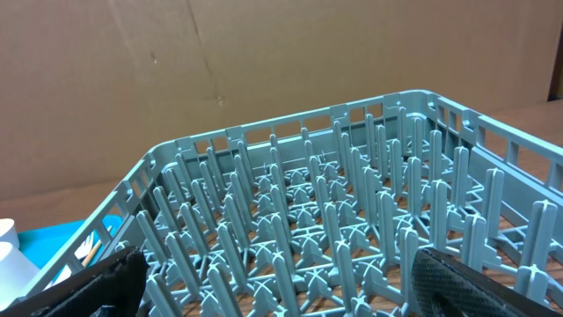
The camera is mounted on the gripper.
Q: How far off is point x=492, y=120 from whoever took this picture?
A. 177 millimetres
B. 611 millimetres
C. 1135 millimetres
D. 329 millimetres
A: D.
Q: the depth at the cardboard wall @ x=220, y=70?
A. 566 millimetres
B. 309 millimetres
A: A.
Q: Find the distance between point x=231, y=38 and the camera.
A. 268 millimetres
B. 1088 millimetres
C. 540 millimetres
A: C.
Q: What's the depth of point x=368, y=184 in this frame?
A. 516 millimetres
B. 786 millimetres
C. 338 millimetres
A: C.
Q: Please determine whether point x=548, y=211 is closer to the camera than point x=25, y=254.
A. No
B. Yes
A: B.
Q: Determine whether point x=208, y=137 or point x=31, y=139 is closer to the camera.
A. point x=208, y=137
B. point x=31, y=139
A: A.
